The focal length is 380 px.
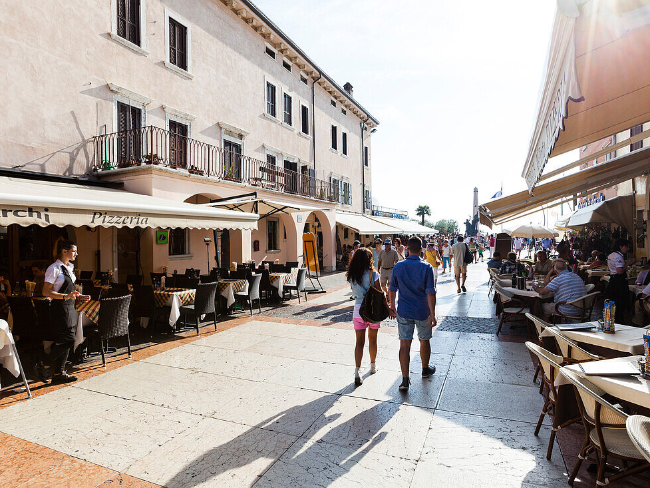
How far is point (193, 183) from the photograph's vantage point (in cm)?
1140

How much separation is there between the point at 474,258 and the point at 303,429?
27.3 metres

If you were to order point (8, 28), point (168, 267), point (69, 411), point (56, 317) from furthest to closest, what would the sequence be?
1. point (168, 267)
2. point (8, 28)
3. point (56, 317)
4. point (69, 411)

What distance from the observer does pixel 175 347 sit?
6587 mm

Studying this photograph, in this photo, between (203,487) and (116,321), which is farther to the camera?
(116,321)

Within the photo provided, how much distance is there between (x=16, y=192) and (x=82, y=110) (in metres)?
5.92

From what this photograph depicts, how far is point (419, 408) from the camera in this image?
4175 millimetres

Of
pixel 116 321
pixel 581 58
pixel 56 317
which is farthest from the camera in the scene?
pixel 116 321

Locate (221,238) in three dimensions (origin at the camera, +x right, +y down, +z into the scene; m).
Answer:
(-4.22, -0.24, 15.32)

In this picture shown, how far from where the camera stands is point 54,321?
4855mm

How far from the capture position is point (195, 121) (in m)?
13.4

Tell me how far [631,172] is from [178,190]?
11.5m

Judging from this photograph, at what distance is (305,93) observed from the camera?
67.8 ft

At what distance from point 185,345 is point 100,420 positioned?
2.84m

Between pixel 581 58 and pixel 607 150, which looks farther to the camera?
pixel 607 150

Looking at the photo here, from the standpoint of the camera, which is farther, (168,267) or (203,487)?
(168,267)

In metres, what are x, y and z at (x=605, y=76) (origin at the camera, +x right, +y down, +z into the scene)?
(2.40, -1.43, 3.36)

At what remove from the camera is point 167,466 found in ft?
10.2

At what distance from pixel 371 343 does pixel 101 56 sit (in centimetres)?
1076

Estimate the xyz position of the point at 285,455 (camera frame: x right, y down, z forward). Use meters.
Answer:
(-0.34, 1.82, 3.27)

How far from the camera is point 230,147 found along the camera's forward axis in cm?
1514

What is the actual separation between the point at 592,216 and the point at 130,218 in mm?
13533

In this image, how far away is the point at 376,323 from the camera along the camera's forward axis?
16.1 ft
